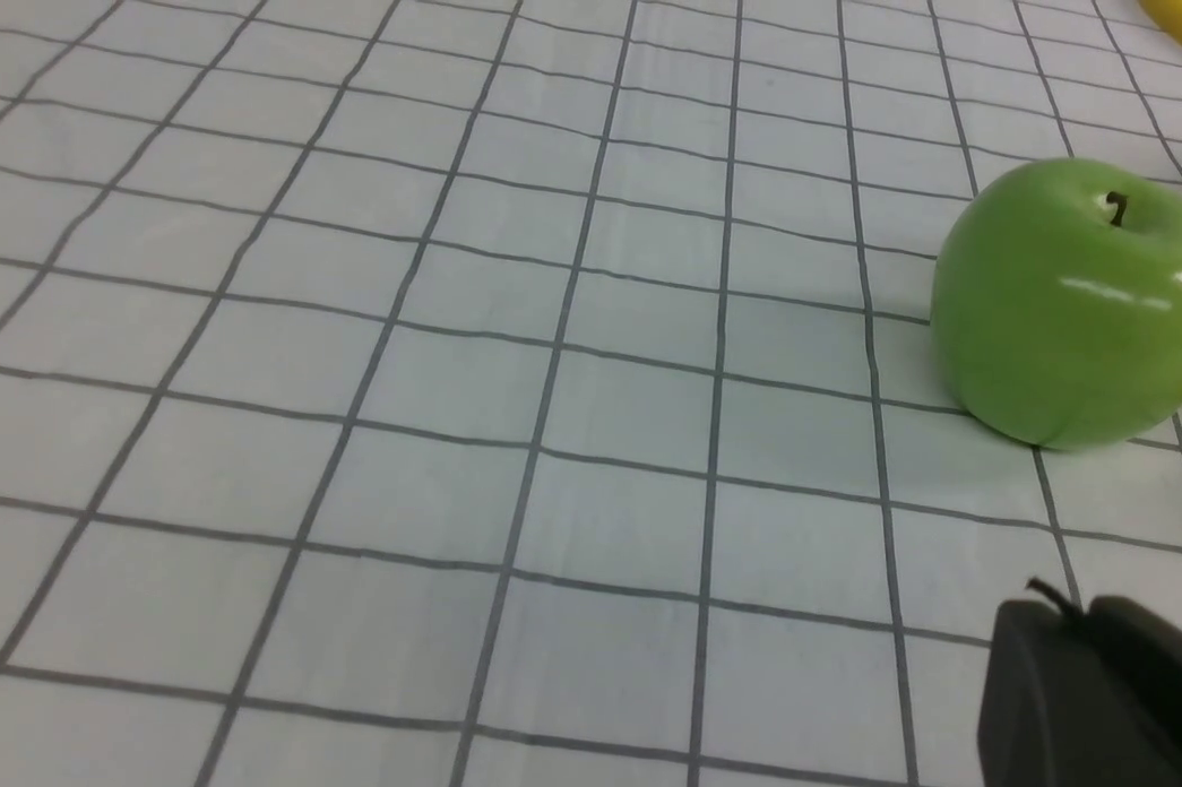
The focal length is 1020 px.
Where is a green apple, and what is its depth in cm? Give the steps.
Location: (1083, 303)
Edges: (1026, 441), (1132, 174)
Size in the image = sqrt((1132 - 1026)**2 + (441 - 174)**2) = 287 px
Physical size ~ 7.9 cm
Distance = focal length * physical size / size in the image = 1020 * 7.9 / 287 = 28.1 cm
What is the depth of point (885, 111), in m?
0.435
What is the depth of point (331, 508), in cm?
24.8
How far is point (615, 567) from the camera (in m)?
0.249
